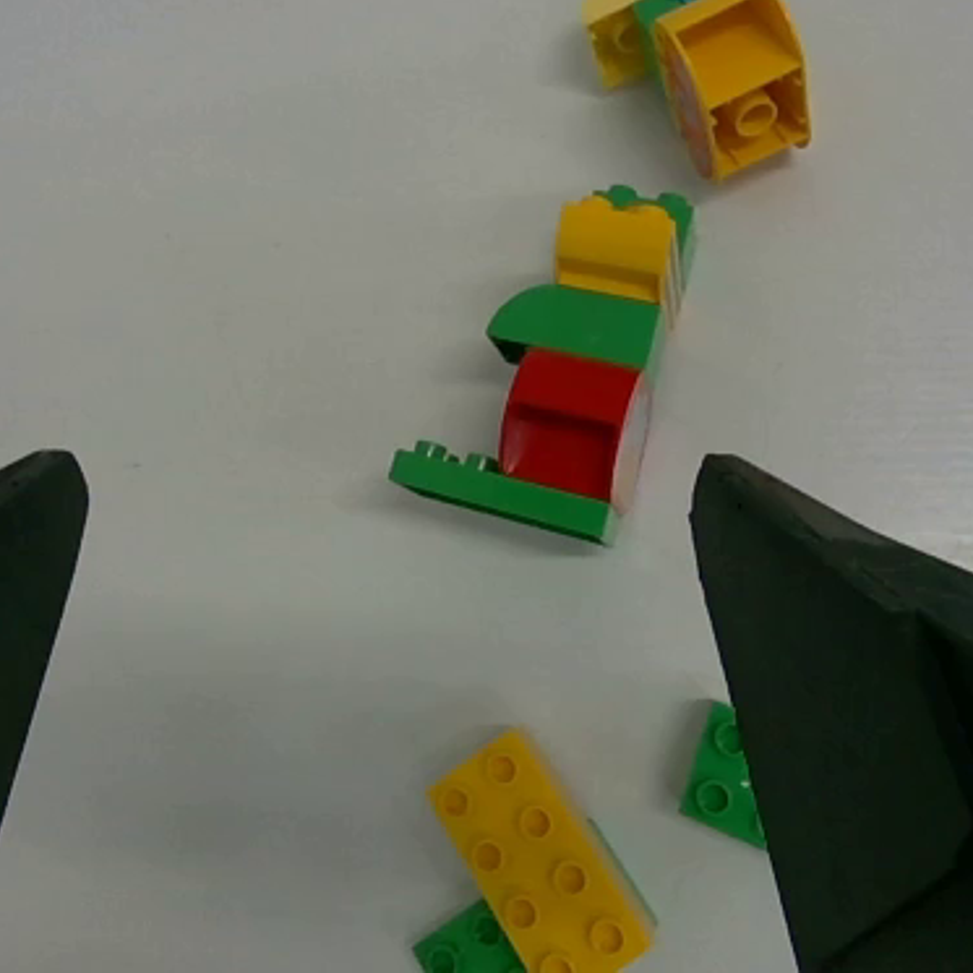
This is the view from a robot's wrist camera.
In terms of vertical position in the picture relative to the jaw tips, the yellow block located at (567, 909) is further down.
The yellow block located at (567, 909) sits 7.0 in from the gripper's fingertips.
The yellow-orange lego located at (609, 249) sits 6.0 in from the gripper's fingertips.
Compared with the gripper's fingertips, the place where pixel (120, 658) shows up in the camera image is lower.
